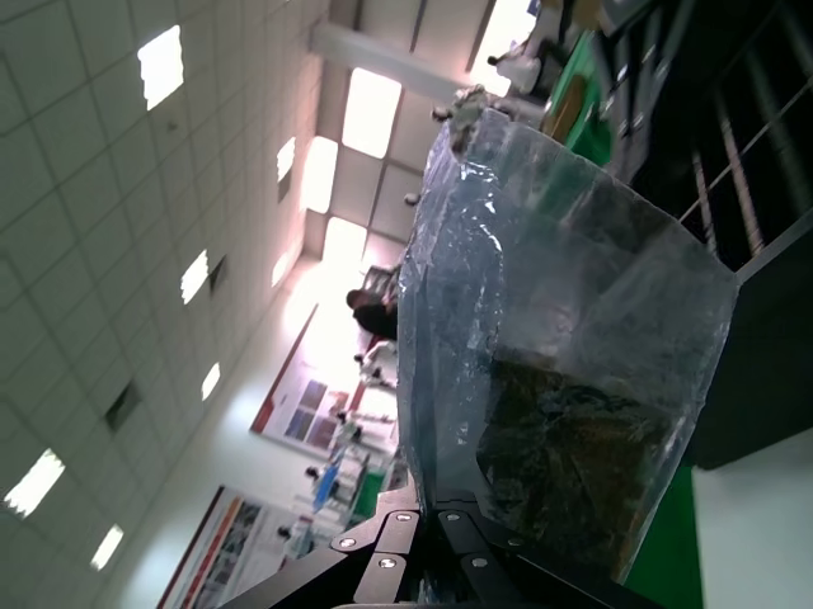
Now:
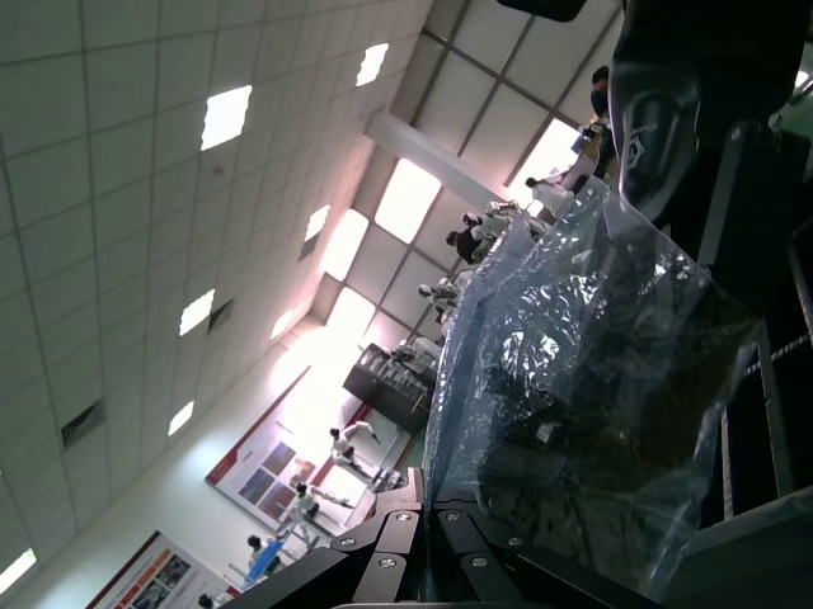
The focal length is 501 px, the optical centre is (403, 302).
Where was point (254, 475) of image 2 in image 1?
[294, 415]
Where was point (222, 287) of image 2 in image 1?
[213, 246]
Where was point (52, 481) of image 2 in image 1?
[112, 464]
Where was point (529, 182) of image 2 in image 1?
[490, 60]
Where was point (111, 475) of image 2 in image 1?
[163, 446]
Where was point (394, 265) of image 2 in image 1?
[374, 184]
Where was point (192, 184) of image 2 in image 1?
[151, 148]
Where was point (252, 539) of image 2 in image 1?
[309, 471]
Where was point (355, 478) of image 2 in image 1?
[388, 395]
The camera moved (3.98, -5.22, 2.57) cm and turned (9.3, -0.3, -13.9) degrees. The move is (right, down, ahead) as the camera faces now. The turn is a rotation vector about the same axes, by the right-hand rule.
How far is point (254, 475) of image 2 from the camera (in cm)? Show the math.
In image 1: (294, 415)
Lens distortion: small
Corrected for the turn = (294, 415) rotated by (-9.3, 0.3, 13.9) degrees = (257, 472)
Shift in x = 257 − 254 = 3 px, too small to triangulate
Depth ≈ 796.3 cm
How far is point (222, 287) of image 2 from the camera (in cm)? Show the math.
In image 1: (213, 246)
Lens distortion: small
Corrected for the turn = (213, 246) rotated by (-9.3, 0.3, 13.9) degrees = (227, 284)
Shift in x = 227 − 222 = 5 px, too small to triangulate
Depth ≈ 647.1 cm
